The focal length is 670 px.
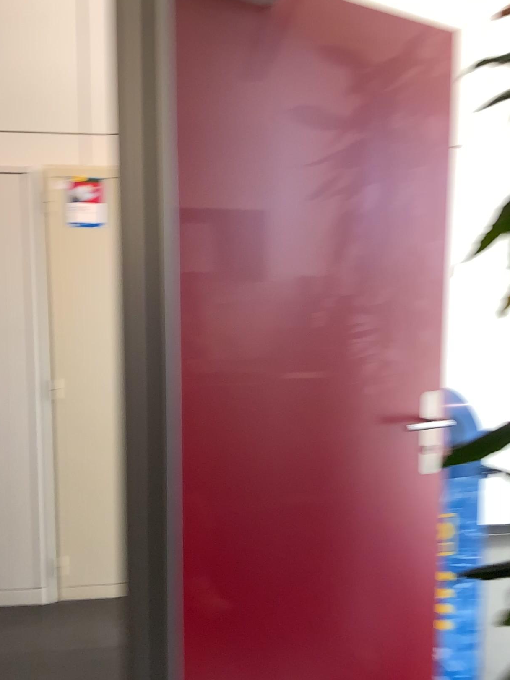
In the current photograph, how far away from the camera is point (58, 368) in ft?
9.53

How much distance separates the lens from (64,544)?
2.98m

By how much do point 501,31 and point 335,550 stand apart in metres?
2.87

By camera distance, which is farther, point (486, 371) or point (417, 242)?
point (486, 371)

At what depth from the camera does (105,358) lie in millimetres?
2959

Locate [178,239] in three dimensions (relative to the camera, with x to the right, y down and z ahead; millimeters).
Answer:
(-162, -213, 1423)

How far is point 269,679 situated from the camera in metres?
1.64

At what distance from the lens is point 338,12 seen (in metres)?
1.58

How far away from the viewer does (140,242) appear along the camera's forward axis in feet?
4.08

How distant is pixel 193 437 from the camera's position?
1486 mm

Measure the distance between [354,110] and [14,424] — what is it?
201cm

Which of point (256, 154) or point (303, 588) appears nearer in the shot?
point (256, 154)

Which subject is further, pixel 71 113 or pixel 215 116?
pixel 71 113

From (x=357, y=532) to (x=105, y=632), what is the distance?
4.74ft

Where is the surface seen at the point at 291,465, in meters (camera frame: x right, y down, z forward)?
(0.09, 0.31, 1.62)

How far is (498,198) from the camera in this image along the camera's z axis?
11.3 feet

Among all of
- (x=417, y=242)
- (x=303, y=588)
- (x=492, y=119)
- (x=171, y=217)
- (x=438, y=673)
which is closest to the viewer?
(x=171, y=217)

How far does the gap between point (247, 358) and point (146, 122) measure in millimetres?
562

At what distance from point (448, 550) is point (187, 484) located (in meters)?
0.91

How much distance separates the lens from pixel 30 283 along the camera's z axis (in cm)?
285

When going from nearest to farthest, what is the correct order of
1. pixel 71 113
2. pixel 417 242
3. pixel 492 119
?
1. pixel 417 242
2. pixel 71 113
3. pixel 492 119

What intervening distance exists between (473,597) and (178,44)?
1753 mm

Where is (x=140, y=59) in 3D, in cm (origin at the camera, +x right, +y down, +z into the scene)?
(-21, -51, 123)
